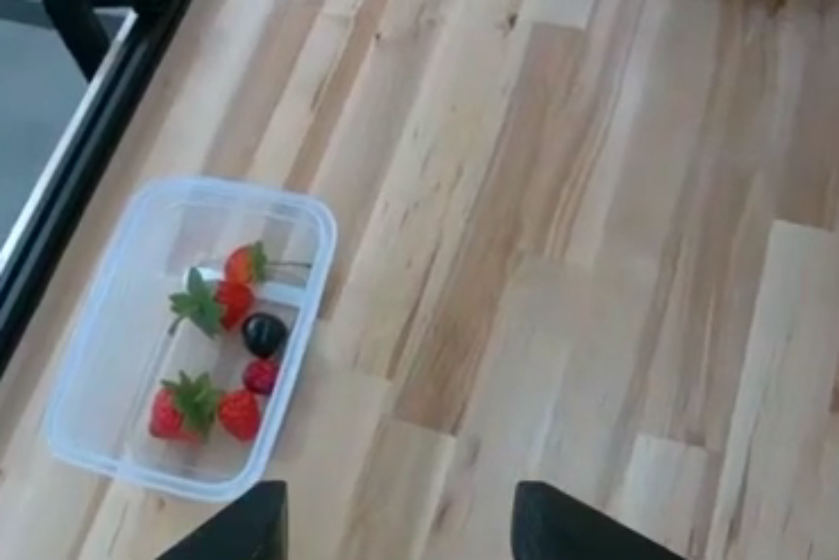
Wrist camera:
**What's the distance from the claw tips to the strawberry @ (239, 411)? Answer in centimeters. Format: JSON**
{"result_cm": 31.1}

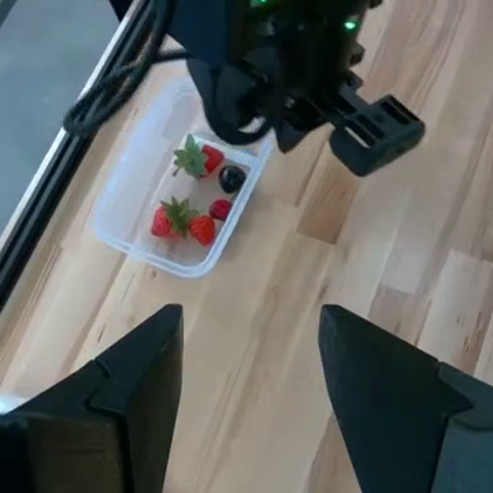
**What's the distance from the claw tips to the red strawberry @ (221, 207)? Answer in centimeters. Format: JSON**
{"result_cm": 31.1}

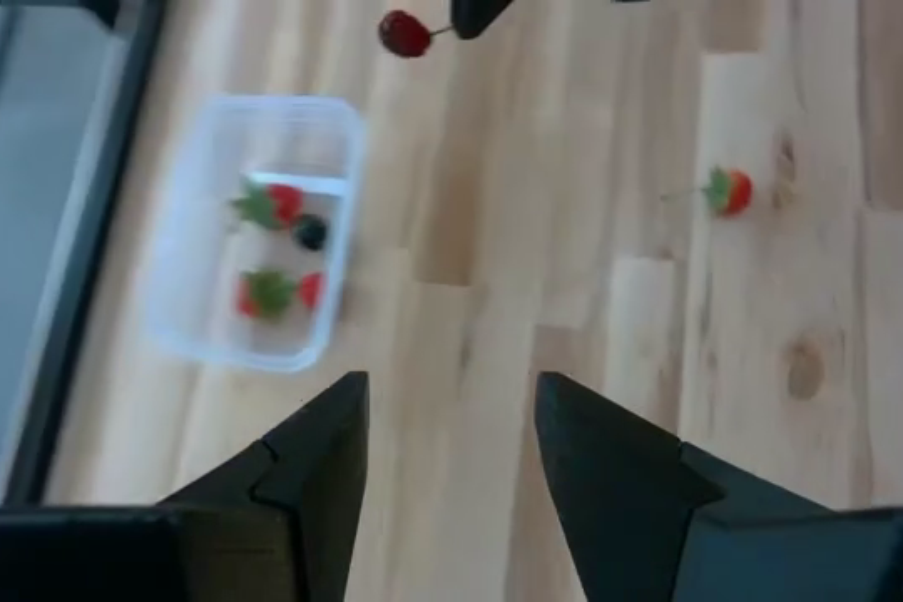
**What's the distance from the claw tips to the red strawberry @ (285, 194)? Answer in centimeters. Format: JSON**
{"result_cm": 30.8}

